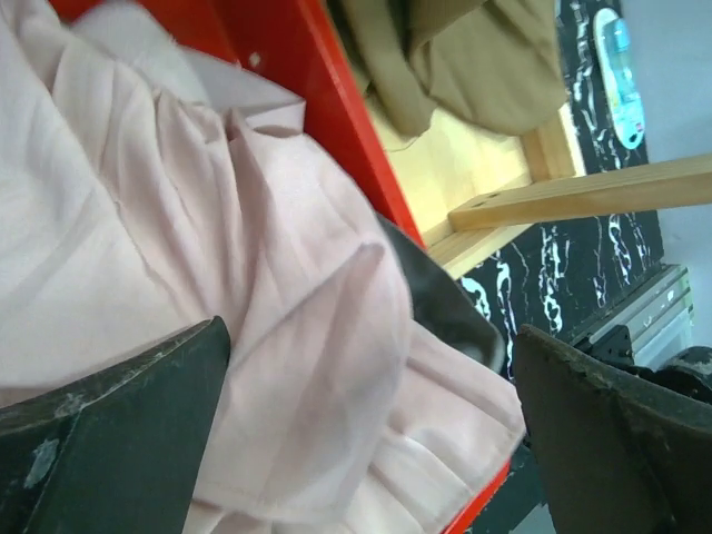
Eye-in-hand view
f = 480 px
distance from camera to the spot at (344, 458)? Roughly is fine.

About 16 centimetres

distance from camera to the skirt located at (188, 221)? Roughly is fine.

About 17 centimetres

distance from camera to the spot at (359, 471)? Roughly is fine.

About 17 centimetres

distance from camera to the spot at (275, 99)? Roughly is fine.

About 26 centimetres

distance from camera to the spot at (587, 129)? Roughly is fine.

About 54 centimetres

